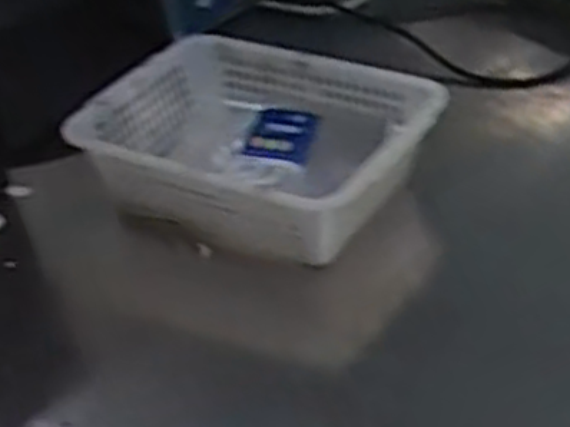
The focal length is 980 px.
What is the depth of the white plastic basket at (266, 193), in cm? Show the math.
Opposite edges: (70, 115), (403, 183)
Actual span ≈ 32.9 cm
Apparent span = √((403 - 70)² + (183 - 115)²) = 340 px
Distance = focal length × actual span / apparent span = 980 × 32.9 / 340 = 94.8 cm
